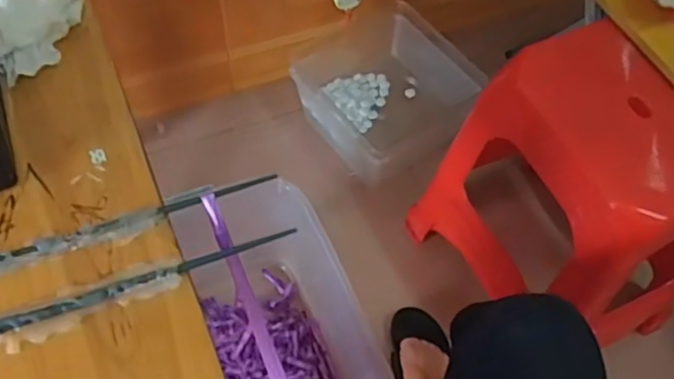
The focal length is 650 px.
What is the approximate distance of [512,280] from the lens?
1035 millimetres

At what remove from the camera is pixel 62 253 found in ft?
1.464

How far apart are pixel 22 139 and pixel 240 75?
0.916 meters

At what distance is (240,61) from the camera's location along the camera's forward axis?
54.10 inches

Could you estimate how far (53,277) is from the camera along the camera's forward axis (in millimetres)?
438

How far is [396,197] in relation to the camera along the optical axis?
1.353 m

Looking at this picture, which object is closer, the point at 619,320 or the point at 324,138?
the point at 619,320

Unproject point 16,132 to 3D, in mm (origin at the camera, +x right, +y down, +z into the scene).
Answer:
(-245, -43, 503)

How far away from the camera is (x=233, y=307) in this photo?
119.7 centimetres

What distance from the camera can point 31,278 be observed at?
436mm

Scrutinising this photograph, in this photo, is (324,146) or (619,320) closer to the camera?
(619,320)

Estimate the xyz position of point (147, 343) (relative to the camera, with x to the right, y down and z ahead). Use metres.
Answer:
(-0.123, 0.099, 0.416)

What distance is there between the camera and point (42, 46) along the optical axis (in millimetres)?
541

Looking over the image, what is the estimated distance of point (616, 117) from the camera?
0.866 m

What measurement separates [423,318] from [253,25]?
67.1cm

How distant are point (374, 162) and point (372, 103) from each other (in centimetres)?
26.2

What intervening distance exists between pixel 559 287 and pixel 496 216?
513 mm

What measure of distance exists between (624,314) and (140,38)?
1052mm

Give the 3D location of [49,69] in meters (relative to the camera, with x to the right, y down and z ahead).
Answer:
(-0.232, -0.097, 0.536)

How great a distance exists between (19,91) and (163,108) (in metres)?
0.841

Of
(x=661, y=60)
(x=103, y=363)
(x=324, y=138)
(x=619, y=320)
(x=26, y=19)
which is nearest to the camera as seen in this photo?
(x=103, y=363)

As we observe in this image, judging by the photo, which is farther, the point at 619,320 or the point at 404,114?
the point at 404,114

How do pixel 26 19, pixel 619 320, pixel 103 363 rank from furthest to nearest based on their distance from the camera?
pixel 619 320, pixel 26 19, pixel 103 363
